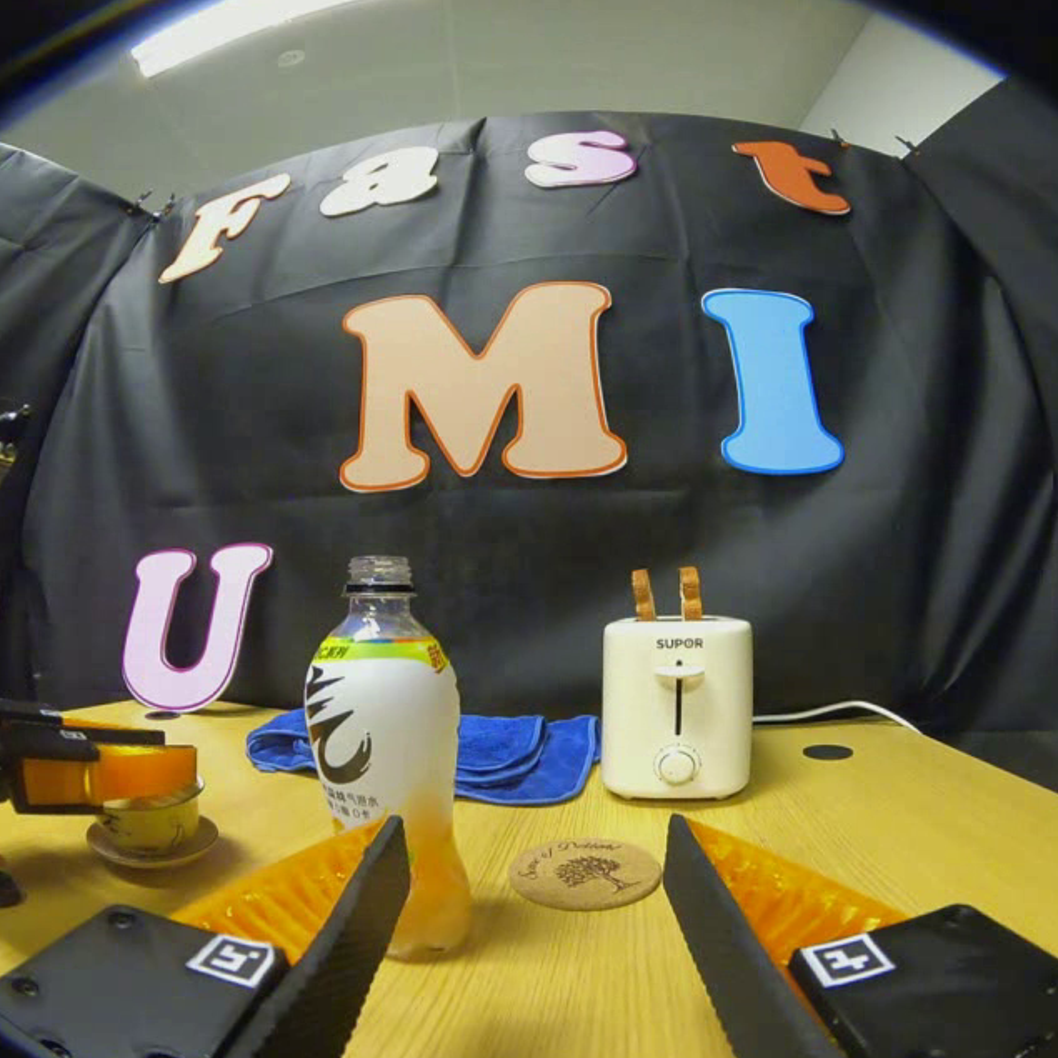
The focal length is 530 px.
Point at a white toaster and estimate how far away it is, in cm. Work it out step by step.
Pixel: (673, 713)
Endpoints: (602, 708), (752, 708)
Apparent size = 752 - 602 = 150 px
Real size ≈ 11.7 cm
Depth = focal length × real size / apparent size = 530 × 11.7 / 150 = 41.3 cm
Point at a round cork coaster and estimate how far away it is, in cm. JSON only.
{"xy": [585, 872], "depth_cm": 28.5}
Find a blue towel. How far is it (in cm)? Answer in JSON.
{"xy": [525, 760], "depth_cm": 49.5}
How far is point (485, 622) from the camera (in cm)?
66.0
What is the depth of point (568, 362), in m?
0.599
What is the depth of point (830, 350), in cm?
55.1
